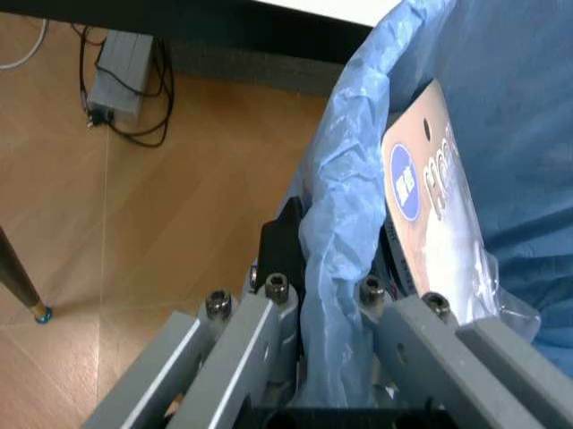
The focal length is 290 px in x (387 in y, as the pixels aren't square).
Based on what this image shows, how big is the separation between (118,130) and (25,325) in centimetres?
43.3

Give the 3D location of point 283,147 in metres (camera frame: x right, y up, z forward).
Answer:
(0.001, 0.181, 1.016)

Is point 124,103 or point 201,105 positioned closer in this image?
point 124,103

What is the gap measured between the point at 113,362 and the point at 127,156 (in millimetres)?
418

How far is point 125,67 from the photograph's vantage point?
848mm

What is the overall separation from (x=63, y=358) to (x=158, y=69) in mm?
672

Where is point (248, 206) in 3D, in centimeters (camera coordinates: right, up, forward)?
(-10.9, 2.4, 91.0)

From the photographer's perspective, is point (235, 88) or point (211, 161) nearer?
point (211, 161)

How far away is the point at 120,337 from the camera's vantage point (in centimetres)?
69.7

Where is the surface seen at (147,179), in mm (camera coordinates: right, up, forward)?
(-390, 80, 826)

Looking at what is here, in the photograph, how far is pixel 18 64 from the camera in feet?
2.63

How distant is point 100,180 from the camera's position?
78.3 centimetres

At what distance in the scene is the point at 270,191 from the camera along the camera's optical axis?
95.1 centimetres

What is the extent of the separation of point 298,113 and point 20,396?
97.1cm

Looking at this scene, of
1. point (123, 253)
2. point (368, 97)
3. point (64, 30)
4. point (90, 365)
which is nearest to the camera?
point (368, 97)

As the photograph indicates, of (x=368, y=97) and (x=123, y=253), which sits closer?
(x=368, y=97)

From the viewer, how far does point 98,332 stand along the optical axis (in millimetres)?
685

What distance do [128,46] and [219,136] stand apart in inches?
13.19

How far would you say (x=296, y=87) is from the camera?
42.78 inches

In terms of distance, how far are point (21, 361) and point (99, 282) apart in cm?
18.4

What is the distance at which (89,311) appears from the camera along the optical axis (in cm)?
69.1

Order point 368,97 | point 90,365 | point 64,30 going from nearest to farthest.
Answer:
point 368,97, point 90,365, point 64,30

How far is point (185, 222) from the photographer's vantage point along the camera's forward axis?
828mm
